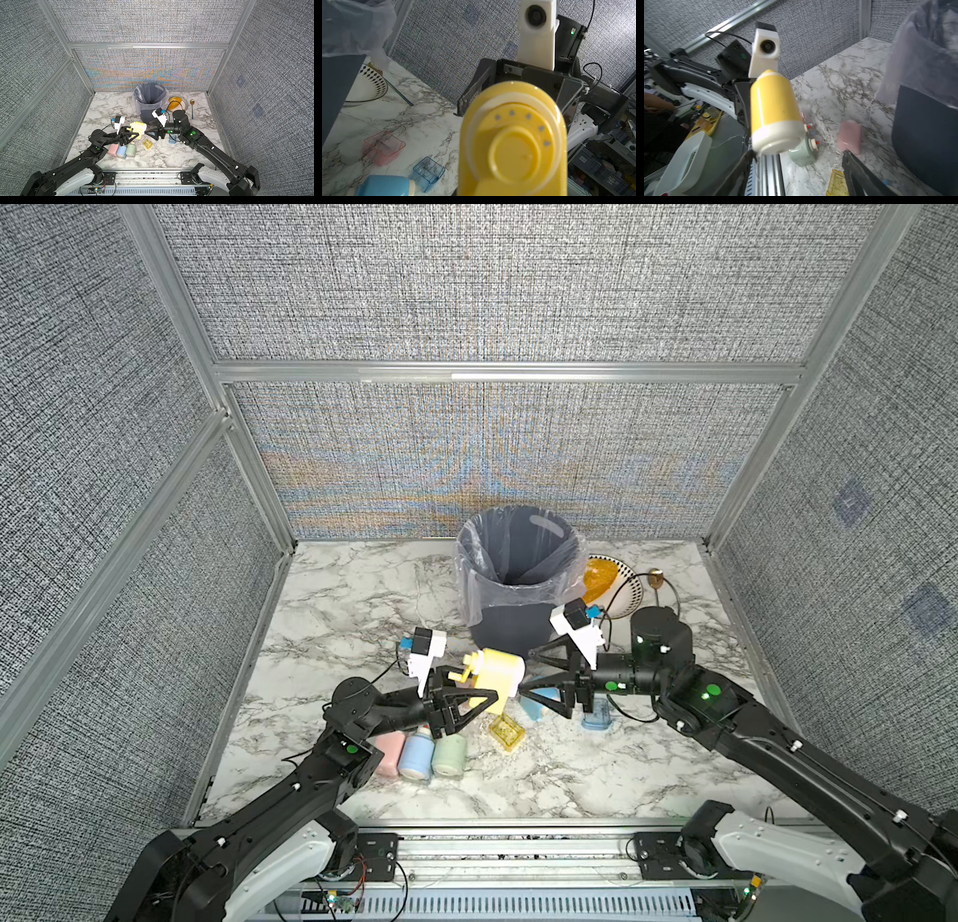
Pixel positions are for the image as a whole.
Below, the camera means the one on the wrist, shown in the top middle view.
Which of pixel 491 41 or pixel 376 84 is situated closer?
pixel 376 84

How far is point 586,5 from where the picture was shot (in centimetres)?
54.4

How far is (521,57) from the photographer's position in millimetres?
185

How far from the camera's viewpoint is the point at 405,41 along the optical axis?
786 millimetres

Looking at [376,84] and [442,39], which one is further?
[442,39]

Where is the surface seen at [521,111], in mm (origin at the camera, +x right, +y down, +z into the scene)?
(18, 5, 61)

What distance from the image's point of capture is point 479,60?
715mm

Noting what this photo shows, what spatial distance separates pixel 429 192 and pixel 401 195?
0.124m

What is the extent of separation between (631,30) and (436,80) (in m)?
0.873

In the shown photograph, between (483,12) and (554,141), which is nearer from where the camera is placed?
(554,141)

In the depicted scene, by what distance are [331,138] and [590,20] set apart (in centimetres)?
80.8

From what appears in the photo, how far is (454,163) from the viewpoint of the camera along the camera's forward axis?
1.497 ft

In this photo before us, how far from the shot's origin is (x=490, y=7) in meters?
0.652

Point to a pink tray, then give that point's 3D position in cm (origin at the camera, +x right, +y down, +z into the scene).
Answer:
[383,148], at (-20.7, 10.3, 39.0)

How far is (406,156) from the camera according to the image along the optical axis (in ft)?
1.313

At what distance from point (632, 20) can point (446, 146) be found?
82.2cm

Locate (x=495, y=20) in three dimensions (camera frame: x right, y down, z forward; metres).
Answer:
(0.074, -0.314, 0.658)

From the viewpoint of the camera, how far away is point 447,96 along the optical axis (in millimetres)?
799
